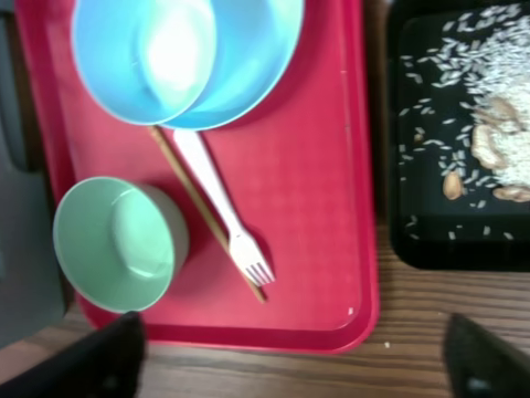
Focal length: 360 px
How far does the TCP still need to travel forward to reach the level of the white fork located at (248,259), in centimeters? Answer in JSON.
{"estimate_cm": 19.1}
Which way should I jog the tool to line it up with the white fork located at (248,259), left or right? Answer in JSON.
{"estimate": "left"}
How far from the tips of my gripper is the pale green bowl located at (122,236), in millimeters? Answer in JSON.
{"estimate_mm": 300}
